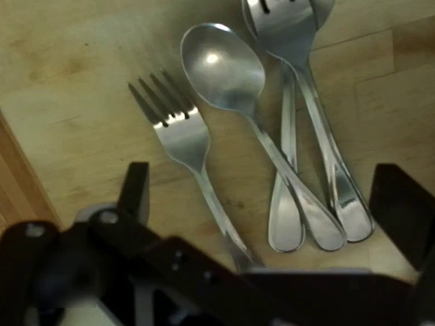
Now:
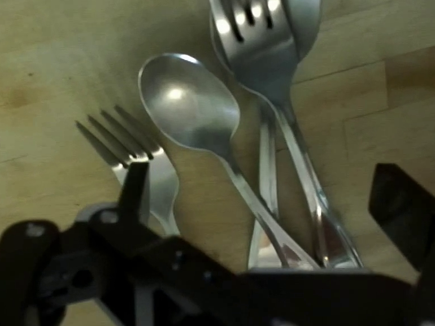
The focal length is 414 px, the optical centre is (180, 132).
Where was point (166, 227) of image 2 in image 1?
[200, 179]
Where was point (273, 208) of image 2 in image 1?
[293, 163]
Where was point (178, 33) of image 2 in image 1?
[214, 6]
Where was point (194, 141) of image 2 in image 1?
[225, 102]
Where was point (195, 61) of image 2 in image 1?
[229, 30]
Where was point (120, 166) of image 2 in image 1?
[160, 124]
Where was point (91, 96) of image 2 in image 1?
[137, 62]
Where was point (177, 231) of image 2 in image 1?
[209, 184]
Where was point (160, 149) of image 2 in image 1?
[195, 109]
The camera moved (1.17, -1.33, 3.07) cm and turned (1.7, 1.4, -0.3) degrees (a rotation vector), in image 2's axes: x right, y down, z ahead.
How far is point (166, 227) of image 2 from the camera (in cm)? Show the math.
In image 1: (200, 179)
Lens distortion: small
Corrected for the turn = (200, 179) rotated by (-1.7, -1.4, 0.3) degrees = (190, 192)
Shift in y = 192 - 227 = -35 px
Pixels from centre = 192 - 132 = 60 px
Depth = (focal length × move down - pixels from centre × move ahead) / shift = (414 × (-1.33) - 60 × 3.07) / (-35) = (-550.62 - 184.2) / (-35) = -734.82 / (-35) = 21.0 cm
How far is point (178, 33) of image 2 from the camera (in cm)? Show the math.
In image 1: (214, 6)
Lens distortion: small
Corrected for the turn = (214, 6) rotated by (-1.7, -1.4, 0.3) degrees = (204, 20)
Shift in x = 204 - 178 = 26 px
Pixels from centre = 204 - 180 = 24 px
Depth = (focal length × move right - pixels from centre × move ahead) / shift = (414 × 1.17 - 24 × 3.07) / 26 = (484.38 - 73.68) / 26 = 410.7 / 26 = 15.8 cm
